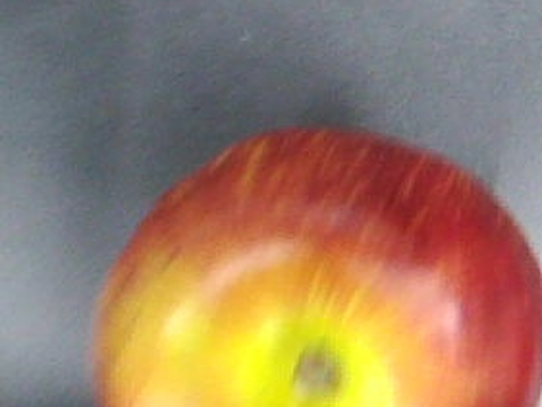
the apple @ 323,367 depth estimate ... 13 centimetres
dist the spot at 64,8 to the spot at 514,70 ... 8 centimetres
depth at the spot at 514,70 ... 18 centimetres
